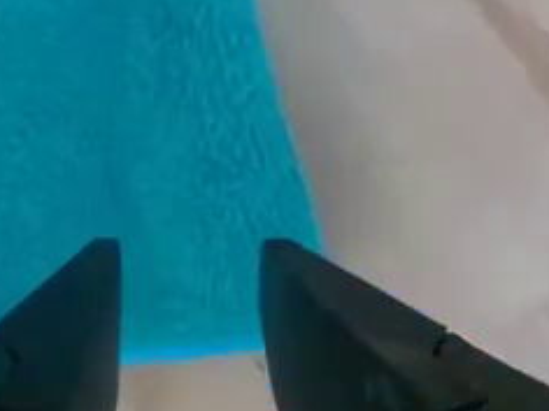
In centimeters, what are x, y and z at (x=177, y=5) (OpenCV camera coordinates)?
(-1.9, -3.9, 14.4)

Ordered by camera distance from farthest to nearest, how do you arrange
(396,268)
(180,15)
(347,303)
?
(396,268) → (180,15) → (347,303)

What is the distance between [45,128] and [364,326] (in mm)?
93

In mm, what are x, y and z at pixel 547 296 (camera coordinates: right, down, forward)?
(53, 18, 167)

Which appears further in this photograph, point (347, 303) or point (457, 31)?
point (457, 31)

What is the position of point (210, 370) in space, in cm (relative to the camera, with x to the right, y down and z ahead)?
(-1.5, 3.6, 17.2)

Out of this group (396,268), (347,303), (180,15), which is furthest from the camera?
(396,268)

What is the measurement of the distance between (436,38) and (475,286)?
0.169ft

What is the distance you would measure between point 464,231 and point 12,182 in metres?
0.093

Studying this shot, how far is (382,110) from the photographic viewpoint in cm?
15.6

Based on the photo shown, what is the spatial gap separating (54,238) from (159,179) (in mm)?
26

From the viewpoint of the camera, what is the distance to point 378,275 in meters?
0.166

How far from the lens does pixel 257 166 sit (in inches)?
5.98

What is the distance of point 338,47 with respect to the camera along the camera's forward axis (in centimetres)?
15.3

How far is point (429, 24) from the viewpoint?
152 millimetres

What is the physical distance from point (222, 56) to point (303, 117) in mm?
22

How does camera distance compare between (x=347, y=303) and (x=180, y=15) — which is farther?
(x=180, y=15)

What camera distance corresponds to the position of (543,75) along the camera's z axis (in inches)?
6.11

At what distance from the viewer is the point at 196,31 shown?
5.72 inches

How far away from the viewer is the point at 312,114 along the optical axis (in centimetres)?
15.6

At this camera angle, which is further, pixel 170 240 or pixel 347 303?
pixel 170 240

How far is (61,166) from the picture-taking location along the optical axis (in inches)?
5.98

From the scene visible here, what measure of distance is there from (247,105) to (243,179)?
0.58 inches
